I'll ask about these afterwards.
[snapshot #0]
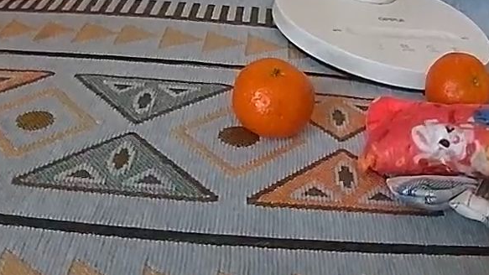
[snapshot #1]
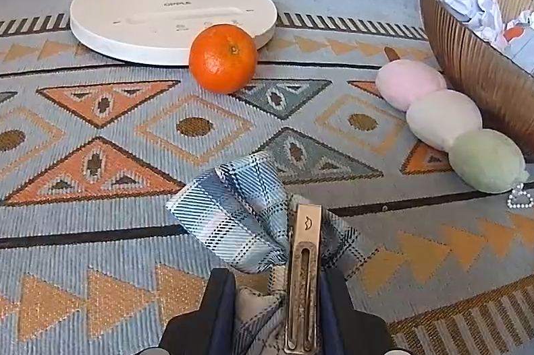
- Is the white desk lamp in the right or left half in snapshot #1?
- Left
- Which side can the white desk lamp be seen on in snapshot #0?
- Right
